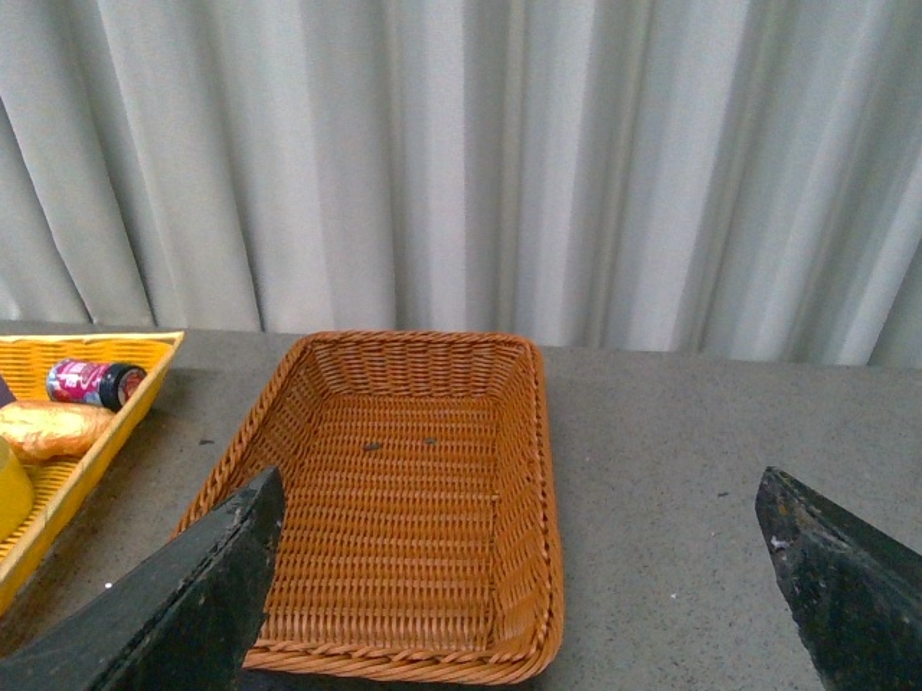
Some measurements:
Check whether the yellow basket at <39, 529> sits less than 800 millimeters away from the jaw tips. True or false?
true
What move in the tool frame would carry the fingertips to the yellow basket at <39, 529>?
296 millimeters left, 229 millimeters down, 198 millimeters forward
